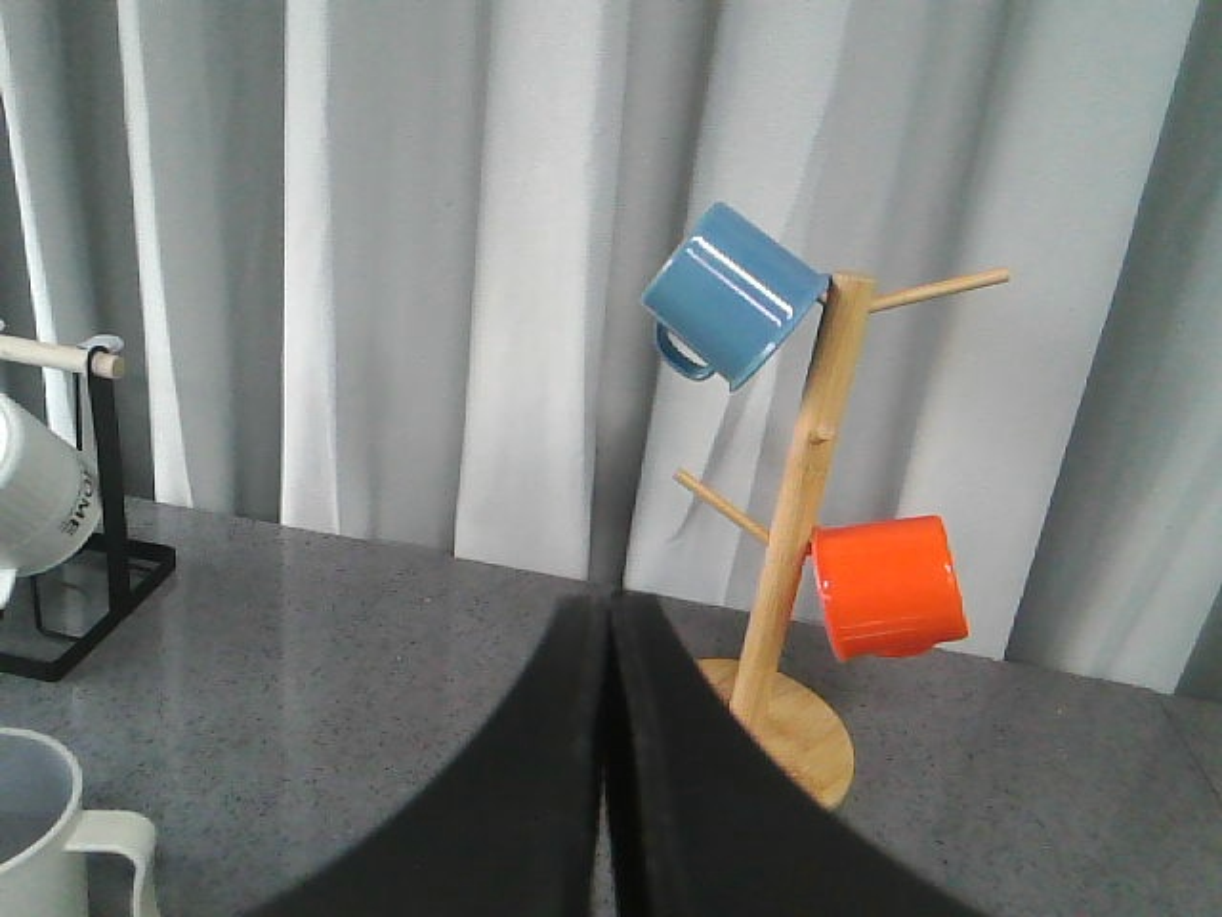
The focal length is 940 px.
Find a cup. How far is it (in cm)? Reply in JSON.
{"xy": [732, 295], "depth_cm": 44.1}
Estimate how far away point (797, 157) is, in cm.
55.4
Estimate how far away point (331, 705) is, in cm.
55.6
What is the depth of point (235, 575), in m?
0.66
